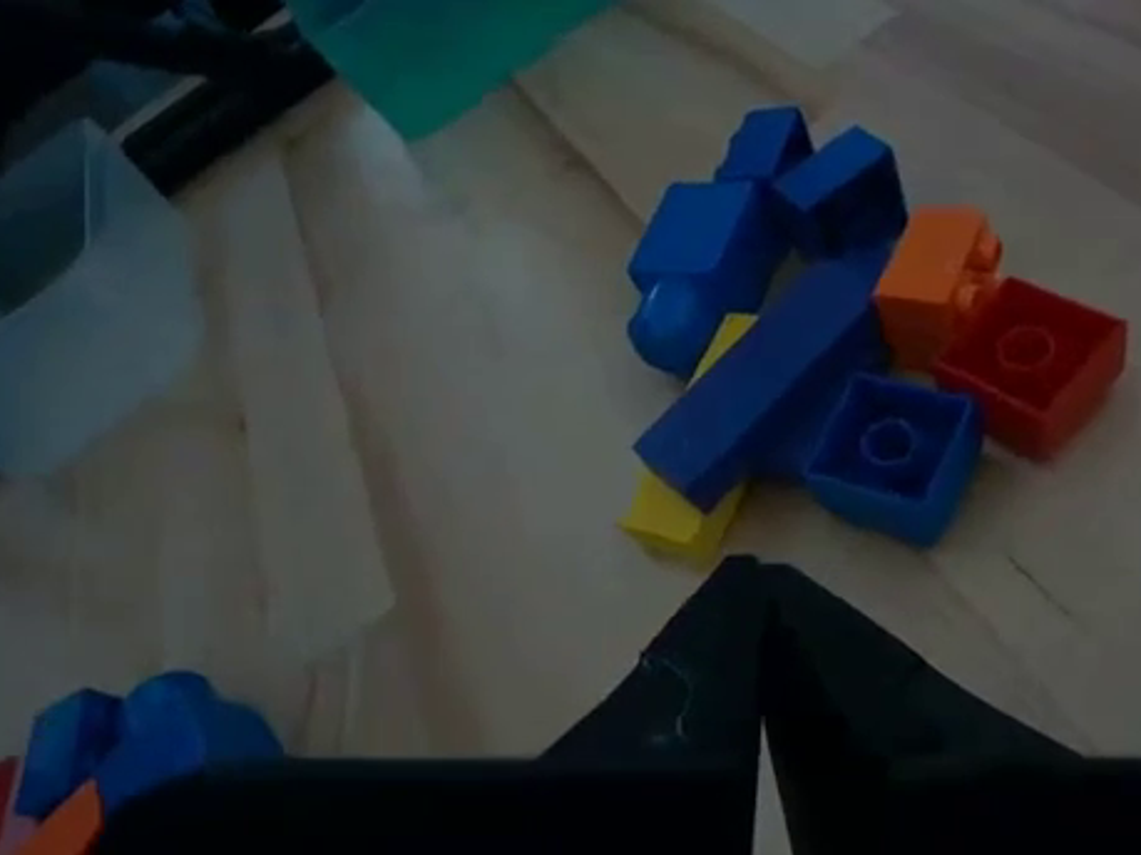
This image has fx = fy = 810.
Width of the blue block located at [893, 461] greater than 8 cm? No
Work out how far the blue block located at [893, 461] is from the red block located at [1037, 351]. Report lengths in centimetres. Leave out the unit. 5
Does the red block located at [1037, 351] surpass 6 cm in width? No
